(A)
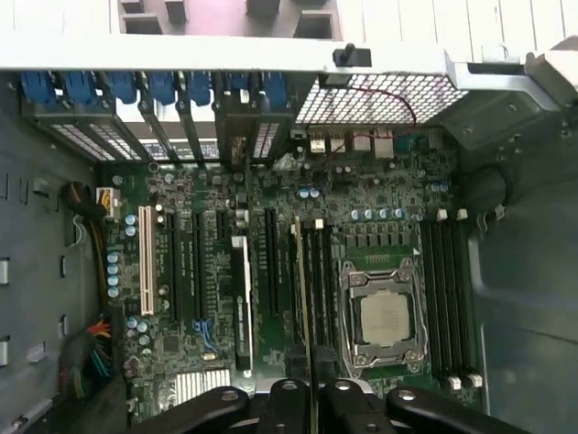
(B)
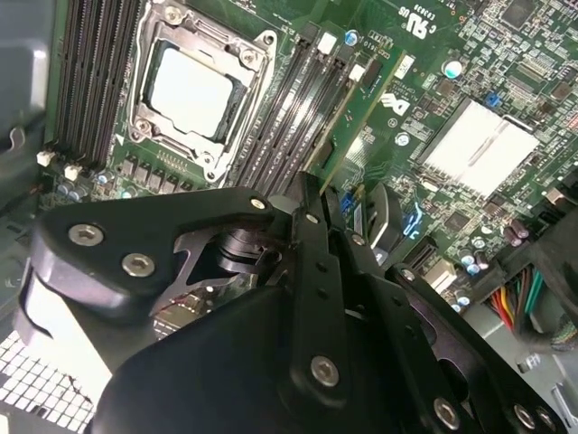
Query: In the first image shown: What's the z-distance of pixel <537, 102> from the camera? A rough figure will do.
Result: ~213 millimeters
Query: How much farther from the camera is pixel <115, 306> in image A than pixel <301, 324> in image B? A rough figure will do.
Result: 211 millimeters
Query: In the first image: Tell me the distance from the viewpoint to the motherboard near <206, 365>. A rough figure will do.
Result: ~296 millimeters
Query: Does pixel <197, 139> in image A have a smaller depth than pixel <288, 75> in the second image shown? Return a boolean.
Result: false
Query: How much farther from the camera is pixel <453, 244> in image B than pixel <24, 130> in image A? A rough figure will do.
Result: 43 millimeters
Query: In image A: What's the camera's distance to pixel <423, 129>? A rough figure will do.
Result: ~315 millimeters
